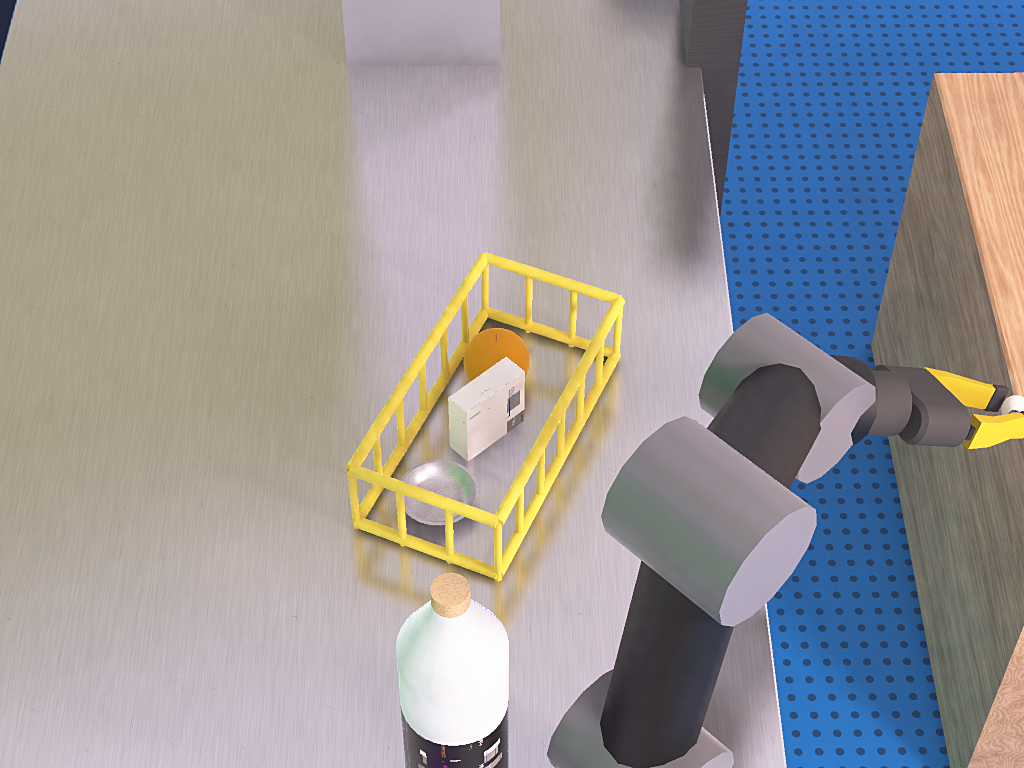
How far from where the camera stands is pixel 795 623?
2.69 meters

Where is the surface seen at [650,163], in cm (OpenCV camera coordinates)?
(16.1, -25.6, 212.4)

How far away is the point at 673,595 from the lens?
1.32 meters

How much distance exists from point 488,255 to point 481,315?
3.29 inches

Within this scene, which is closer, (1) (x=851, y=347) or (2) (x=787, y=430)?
(2) (x=787, y=430)

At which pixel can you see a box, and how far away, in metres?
[486,408], 1.800 metres

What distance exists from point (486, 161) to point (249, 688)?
73.6 centimetres

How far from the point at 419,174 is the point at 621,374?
0.38m

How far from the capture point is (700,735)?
58.27 inches

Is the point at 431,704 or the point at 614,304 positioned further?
the point at 614,304

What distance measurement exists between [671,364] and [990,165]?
2.548ft

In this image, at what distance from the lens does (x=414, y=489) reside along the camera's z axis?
169.4 cm

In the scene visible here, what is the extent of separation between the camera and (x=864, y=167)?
131.00 inches

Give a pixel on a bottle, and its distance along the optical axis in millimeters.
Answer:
(454, 681), 1392 millimeters

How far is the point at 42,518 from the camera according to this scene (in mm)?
1790

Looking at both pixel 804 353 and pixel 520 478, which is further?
pixel 520 478

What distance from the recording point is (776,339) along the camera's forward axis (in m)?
1.59

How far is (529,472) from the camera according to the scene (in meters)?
1.71

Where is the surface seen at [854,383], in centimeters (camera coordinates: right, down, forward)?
(29.2, 0.0, 155.8)
